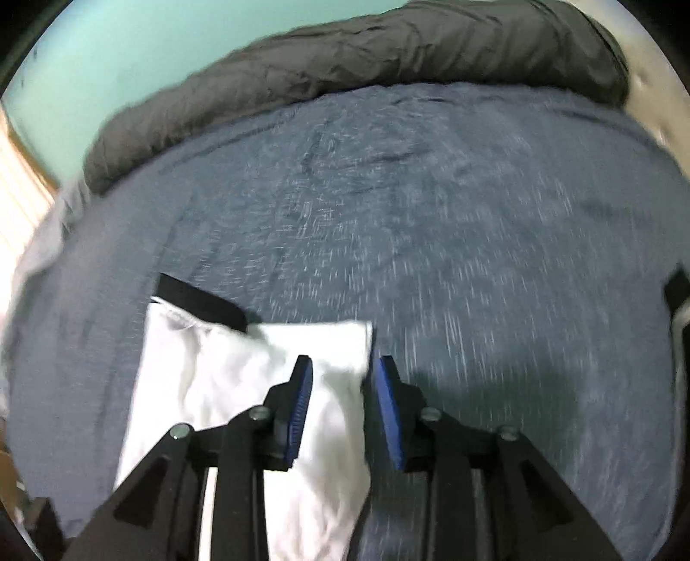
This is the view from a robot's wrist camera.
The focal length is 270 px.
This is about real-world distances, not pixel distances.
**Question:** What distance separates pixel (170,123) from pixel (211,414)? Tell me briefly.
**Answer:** Close to 78.9 cm.

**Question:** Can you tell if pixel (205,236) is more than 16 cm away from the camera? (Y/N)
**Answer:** Y.

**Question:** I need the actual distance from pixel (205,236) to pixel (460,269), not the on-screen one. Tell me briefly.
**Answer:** Around 27.4 cm.

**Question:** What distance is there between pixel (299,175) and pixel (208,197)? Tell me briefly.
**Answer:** Estimated: 14.8 cm.

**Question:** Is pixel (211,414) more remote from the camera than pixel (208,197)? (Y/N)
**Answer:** N.

